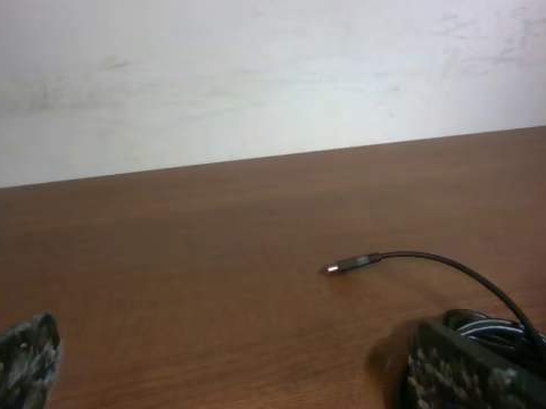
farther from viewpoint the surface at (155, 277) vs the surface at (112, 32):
The surface at (112, 32)
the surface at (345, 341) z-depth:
30.6 cm
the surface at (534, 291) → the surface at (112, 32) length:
58.3 cm
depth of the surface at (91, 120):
54.3 cm
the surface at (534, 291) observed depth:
36.1 cm
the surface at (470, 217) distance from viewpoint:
47.3 cm
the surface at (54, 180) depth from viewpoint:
56.9 cm
